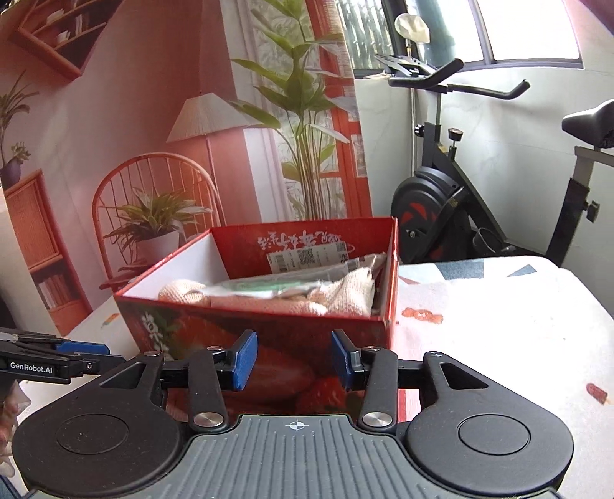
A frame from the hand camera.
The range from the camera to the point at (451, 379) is 7.4 cm.
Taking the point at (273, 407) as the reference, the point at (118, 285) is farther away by 54.4 cm.
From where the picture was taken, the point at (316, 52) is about 71.9 cm away.
